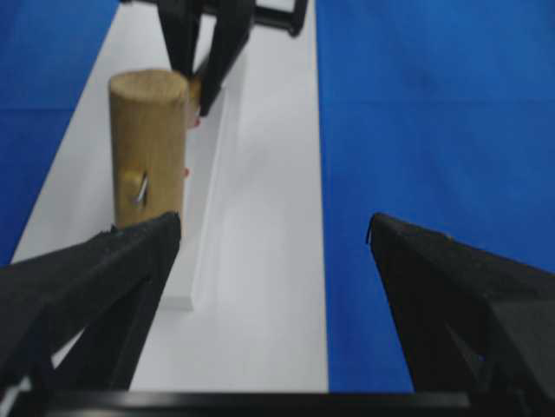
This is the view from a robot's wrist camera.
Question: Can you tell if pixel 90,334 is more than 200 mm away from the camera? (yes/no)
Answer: no

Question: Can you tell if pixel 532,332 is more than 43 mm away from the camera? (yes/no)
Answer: yes

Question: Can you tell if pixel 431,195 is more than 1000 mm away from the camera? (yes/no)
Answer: no

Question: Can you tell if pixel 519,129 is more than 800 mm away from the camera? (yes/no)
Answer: no

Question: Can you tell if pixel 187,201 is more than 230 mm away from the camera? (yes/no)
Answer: yes

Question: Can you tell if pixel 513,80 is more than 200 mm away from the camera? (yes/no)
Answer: yes

